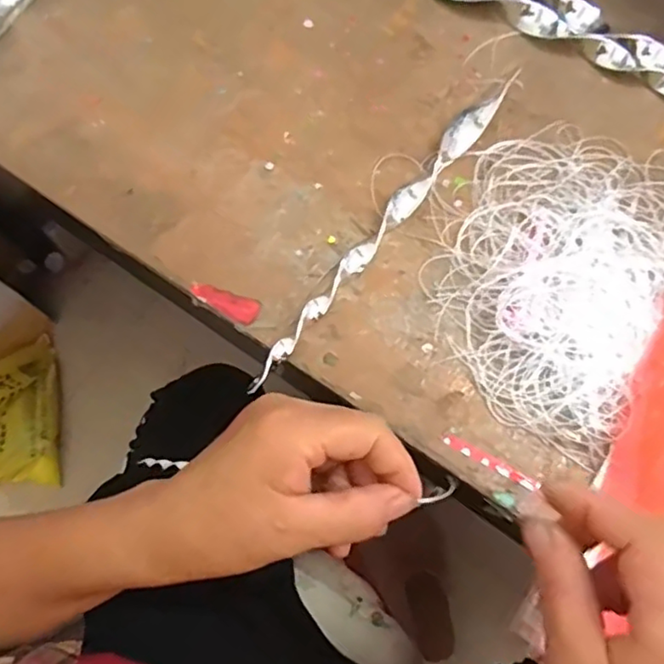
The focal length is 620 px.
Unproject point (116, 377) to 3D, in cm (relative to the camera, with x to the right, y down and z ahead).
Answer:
(-40.0, 8.4, 111.9)

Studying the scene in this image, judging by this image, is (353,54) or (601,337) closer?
(601,337)

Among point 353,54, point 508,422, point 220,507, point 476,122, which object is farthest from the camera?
point 353,54

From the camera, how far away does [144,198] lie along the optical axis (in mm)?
429

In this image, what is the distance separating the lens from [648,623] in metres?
0.210

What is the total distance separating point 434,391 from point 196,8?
357mm

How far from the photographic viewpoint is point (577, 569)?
0.788 ft

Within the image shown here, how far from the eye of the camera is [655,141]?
45.4cm

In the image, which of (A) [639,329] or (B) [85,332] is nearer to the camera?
(A) [639,329]

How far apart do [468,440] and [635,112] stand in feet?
0.905

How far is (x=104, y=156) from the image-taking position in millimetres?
440

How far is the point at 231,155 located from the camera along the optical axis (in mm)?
443

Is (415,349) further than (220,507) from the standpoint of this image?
Yes

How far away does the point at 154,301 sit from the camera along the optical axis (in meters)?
1.145

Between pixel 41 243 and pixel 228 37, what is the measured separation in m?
0.847

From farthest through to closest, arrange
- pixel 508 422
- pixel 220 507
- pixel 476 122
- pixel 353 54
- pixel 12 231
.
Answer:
pixel 12 231 > pixel 353 54 > pixel 476 122 > pixel 508 422 > pixel 220 507

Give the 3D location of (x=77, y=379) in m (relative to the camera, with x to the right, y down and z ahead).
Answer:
(-0.475, 0.089, 1.127)

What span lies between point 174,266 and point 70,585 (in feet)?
0.706

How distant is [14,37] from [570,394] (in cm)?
48.4

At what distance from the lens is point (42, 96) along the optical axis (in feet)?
1.510

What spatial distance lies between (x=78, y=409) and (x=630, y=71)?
0.994 m

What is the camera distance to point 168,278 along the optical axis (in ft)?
1.346

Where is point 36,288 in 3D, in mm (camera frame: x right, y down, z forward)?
(-600, -88, 1229)
